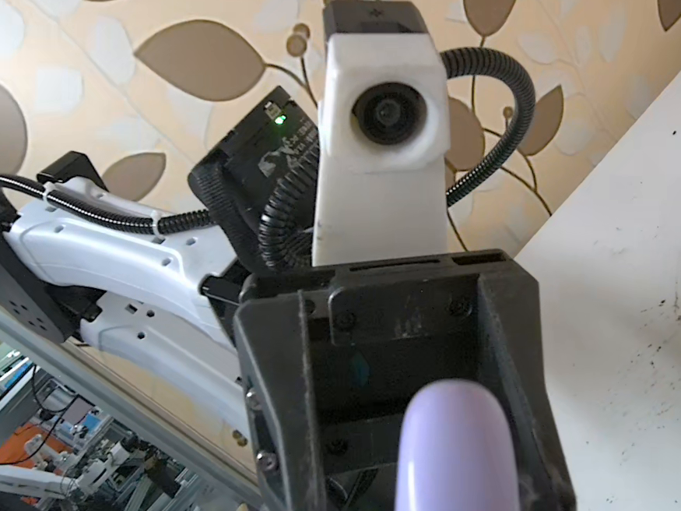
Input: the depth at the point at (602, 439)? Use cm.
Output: 38.5 centimetres
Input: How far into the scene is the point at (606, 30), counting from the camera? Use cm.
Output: 73.6 centimetres
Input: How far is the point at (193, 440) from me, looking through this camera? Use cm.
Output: 80.7 centimetres
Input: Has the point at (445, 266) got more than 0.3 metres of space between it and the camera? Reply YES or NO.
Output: NO
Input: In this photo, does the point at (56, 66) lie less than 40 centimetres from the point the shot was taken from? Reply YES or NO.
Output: NO
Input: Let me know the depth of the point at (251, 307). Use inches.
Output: 7.0 inches
